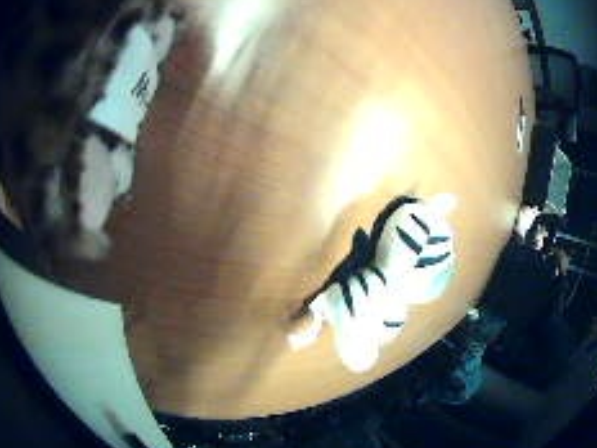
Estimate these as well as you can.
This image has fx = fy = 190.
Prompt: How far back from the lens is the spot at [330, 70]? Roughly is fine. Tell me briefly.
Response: It's 7 cm away.

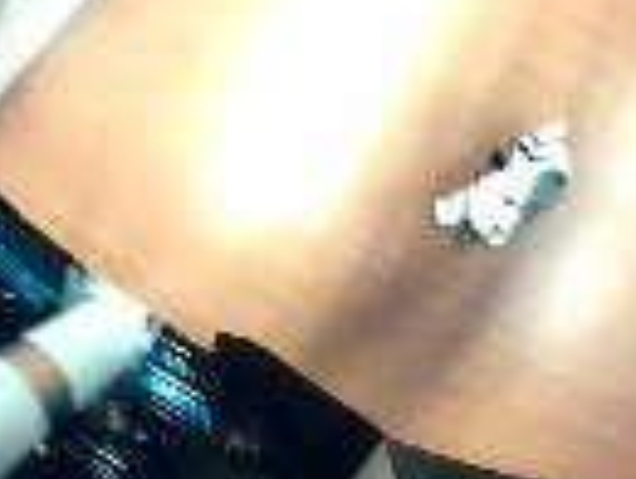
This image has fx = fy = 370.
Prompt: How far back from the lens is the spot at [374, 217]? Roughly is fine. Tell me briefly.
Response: It's 34 cm away.

